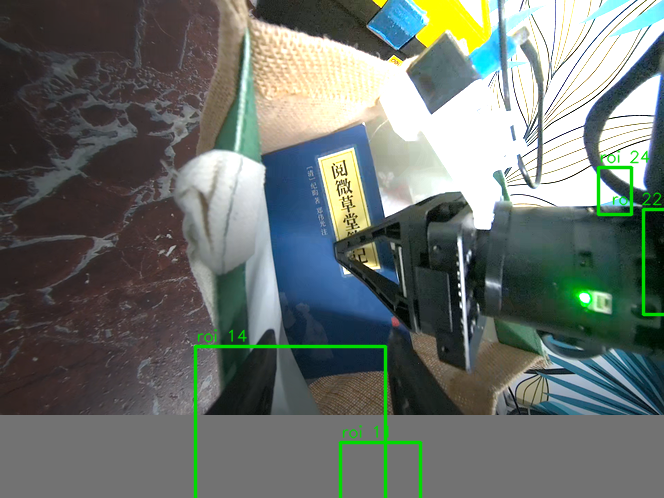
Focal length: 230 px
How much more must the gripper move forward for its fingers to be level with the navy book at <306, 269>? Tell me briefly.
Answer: 8.4cm.
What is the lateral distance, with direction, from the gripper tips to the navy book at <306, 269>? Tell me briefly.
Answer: 2.0cm to the left or so.
